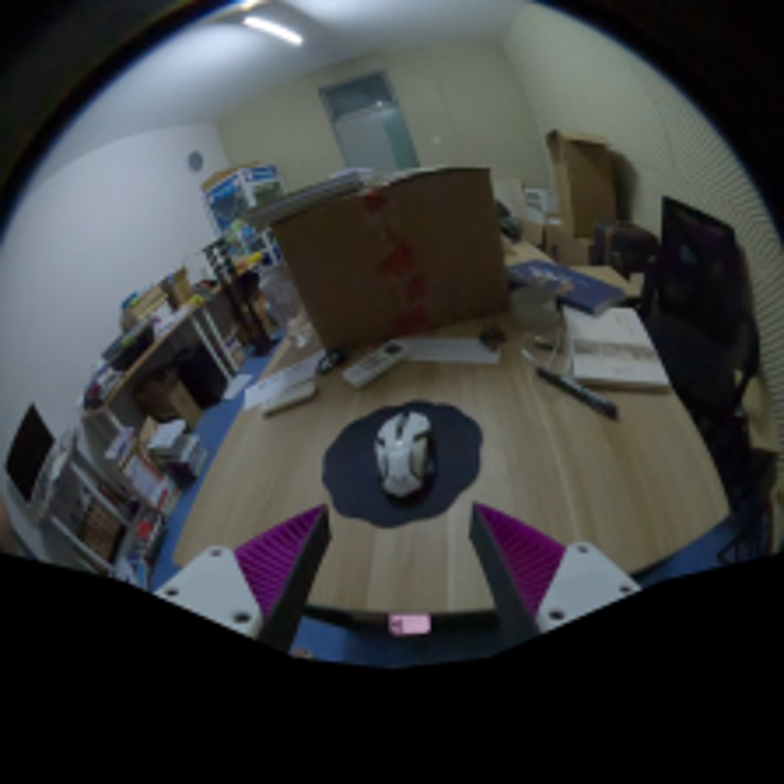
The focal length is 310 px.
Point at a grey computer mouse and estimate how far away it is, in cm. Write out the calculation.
Position in the image: (404, 446)
Edges: (379, 455), (432, 455)
Apparent span = 432 − 379 = 53 px
Real span ≈ 6.2 cm
Distance from the camera = focal length × real span / apparent span = 310 × 6.2 / 53 = 36.3 cm
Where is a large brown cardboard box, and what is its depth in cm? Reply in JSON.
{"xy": [418, 250], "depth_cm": 52.1}
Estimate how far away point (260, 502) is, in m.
0.395
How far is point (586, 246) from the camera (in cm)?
153.5
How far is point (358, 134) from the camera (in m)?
2.694
